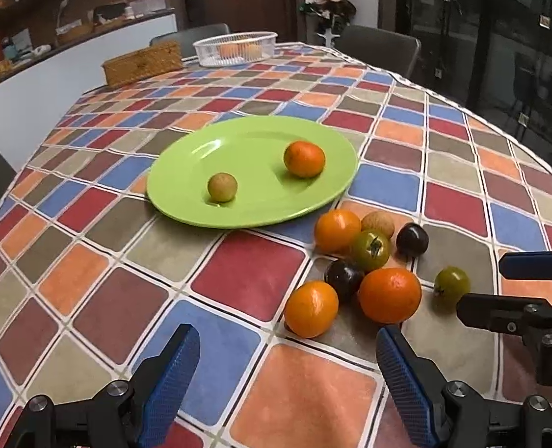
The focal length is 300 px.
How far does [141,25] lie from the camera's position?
1.453m

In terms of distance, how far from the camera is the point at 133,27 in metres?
1.435

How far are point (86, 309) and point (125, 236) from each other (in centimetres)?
8.3

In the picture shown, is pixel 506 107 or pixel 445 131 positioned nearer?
pixel 445 131

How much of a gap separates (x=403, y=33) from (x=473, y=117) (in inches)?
63.36

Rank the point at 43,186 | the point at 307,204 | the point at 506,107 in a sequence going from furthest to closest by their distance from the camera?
1. the point at 506,107
2. the point at 43,186
3. the point at 307,204

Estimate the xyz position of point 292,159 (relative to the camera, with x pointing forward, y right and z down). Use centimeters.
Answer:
(28.2, 1.5, -6.2)

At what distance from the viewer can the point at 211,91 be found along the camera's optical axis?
0.588 metres

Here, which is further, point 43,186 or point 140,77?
point 140,77

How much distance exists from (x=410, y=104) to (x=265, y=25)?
216.5 cm

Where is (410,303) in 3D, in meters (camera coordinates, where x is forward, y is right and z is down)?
(0.160, 0.079, 0.046)

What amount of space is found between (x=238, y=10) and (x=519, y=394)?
8.560 feet

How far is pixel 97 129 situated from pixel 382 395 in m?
0.637

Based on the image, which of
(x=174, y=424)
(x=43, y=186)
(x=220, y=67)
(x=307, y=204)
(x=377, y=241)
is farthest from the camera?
(x=220, y=67)

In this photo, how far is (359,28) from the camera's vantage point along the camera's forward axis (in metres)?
0.786

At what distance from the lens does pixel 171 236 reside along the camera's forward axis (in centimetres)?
25.7

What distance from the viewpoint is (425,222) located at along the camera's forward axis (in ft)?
0.821

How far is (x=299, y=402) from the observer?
0.148 meters

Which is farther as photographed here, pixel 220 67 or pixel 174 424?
pixel 220 67

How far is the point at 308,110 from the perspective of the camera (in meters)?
0.458

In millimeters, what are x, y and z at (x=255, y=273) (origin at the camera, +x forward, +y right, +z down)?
(221, -15, 37)

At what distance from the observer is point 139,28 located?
1.460 m

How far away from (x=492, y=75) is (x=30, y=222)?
1722 mm
